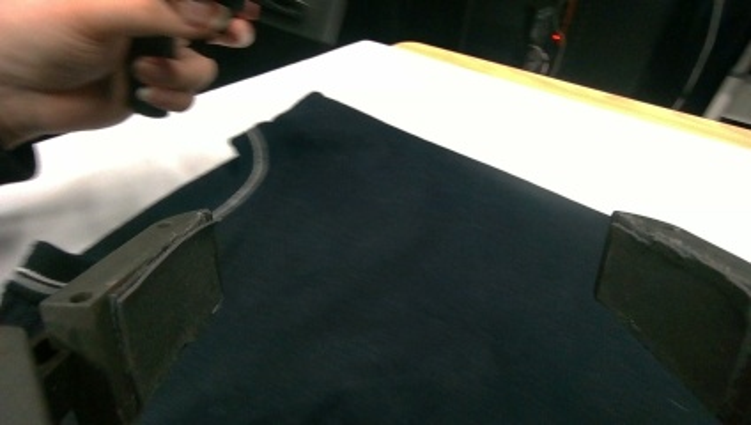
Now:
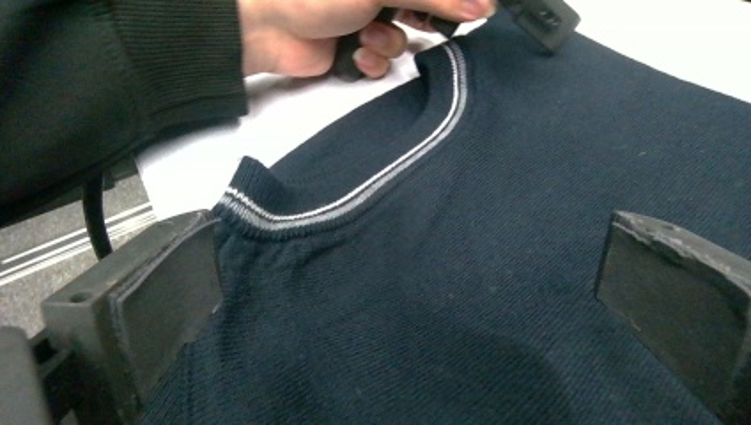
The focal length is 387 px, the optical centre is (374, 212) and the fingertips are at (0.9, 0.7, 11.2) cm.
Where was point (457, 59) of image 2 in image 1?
[258, 140]
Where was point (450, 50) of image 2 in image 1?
[253, 134]
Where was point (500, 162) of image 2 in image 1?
[282, 220]
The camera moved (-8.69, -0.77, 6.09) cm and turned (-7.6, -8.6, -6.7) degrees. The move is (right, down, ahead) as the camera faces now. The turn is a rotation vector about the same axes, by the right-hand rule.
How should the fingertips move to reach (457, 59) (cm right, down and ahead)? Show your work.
Match in image 1: (258, 140)
Lens distortion: small
With the camera's turn undone = (258, 140) rotated by (7.6, 8.6, 6.7) degrees = (328, 79)
Parallax in x = 328 − 457 = -129 px
Pixels from centre = 328 − 374 = -46 px
Depth = (focal length × move right − pixels from centre × move ahead) / parallax = (387 × (-8.69) − (-46) × 6.09) / (-129) = (-3363.03 − (-280.14)) / (-129) = -3082.89 / (-129) = 23.9 cm
Right of the camera = (x − centre x) × depth / focal length = (457 − 374) × 23.9 / 387 = 5.1 cm
Down from the camera = (y − centre y) × depth / focal length = (59 − 212) × 23.9 / 387 = -9.4 cm
Offset = (right, down, depth) − fingertips = (5.1, -9.4, 23.9) − (0.9, 0.7, 11.2) = (4.2, -10.1, 12.7) cm
Is that point where the fingertips would close? no
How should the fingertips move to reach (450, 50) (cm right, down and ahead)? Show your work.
Match in image 1: (253, 134)
Lens distortion: small
With the camera's turn undone = (253, 134) rotated by (7.6, 8.6, 6.7) degrees = (324, 72)
Parallax in x = 324 − 450 = -126 px
Pixels from centre = 324 − 374 = -50 px
Depth = (focal length × move right − pixels from centre × move ahead) / parallax = (387 × (-8.69) − (-50) × 6.09) / (-126) = (-3363.03 − (-304.5)) / (-126) = -3058.53 / (-126) = 24.3 cm
Right of the camera = (x − centre x) × depth / focal length = (450 − 374) × 24.3 / 387 = 4.8 cm
Down from the camera = (y − centre y) × depth / focal length = (50 − 212) × 24.3 / 387 = -10.2 cm
Offset = (right, down, depth) − fingertips = (4.8, -10.2, 24.3) − (0.9, 0.7, 11.2) = (3.9, -10.9, 13.1) cm
Is that point where the fingertips would close? no
